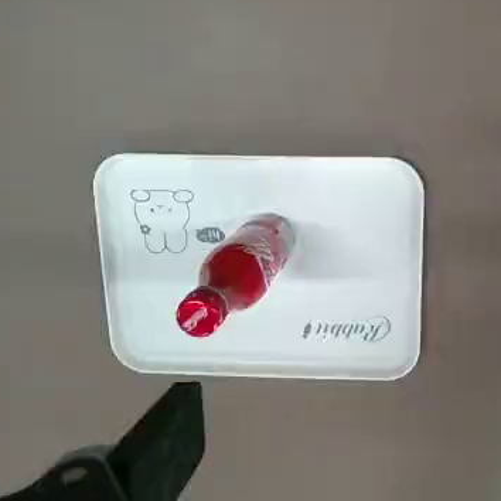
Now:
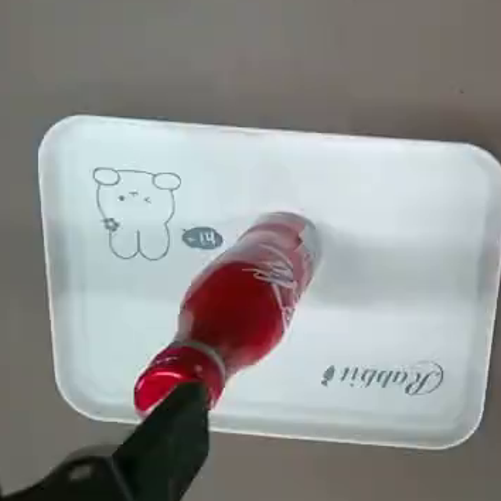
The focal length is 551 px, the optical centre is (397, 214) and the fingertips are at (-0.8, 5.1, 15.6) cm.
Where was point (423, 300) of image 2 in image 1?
[370, 271]
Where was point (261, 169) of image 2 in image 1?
[248, 183]
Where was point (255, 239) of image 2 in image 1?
[246, 231]
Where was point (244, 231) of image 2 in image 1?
[239, 227]
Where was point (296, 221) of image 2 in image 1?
[275, 219]
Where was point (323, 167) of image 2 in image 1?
[292, 180]
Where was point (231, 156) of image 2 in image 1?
[227, 175]
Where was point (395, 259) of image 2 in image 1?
[348, 242]
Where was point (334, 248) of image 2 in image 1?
[304, 237]
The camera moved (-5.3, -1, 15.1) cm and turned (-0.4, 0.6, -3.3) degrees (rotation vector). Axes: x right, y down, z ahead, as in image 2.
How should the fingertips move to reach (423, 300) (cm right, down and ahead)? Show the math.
Match in image 1: (370, 271)
Lens distortion: small
Without the rotation = (370, 271) rotated by (0.4, -0.6, 3.3) degrees = (361, 265)
Shift in x = 361 - 423 = -62 px
Pixels from centre = 361 - 397 = -36 px
Depth = (focal length * move right - pixels from centre * move ahead) / shift = (551 * (-5.3) - (-36) * 15.1) / (-62) = (-2920.3 - (-543.6)) / (-62) = -2376.7 / (-62) = 38.3 cm
Right of the camera = (x - centre x) * depth / focal length = (423 - 397) * 38.3 / 551 = 1.8 cm
Down from the camera = (y - centre y) * depth / focal length = (300 - 214) * 38.3 / 551 = 6.0 cm
Offset = (right, down, depth) - fingertips = (1.8, 6.0, 38.3) - (-0.8, 5.1, 15.6) = (2.6, 0.9, 22.7) cm
Between the fingers? no
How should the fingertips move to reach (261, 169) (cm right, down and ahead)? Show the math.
Match in image 1: (248, 183)
Lens distortion: small
Without the rotation = (248, 183) rotated by (0.4, -0.6, 3.3) degrees = (244, 170)
Shift in x = 244 - 261 = -17 px
Pixels from centre = 244 - 397 = -153 px
Depth = (focal length * move right - pixels from centre * move ahead) / shift = (551 * (-5.3) - (-153) * 15.1) / (-17) = (-2920.3 - (-2310.3)) / (-17) = -610 / (-17) = 35.9 cm
Right of the camera = (x - centre x) * depth / focal length = (261 - 397) * 35.9 / 551 = -8.9 cm
Down from the camera = (y - centre y) * depth / focal length = (169 - 214) * 35.9 / 551 = -2.9 cm
Offset = (right, down, depth) - fingertips = (-8.9, -2.9, 35.9) - (-0.8, 5.1, 15.6) = (-8.1, -8.0, 20.3) cm
Between the fingers? no
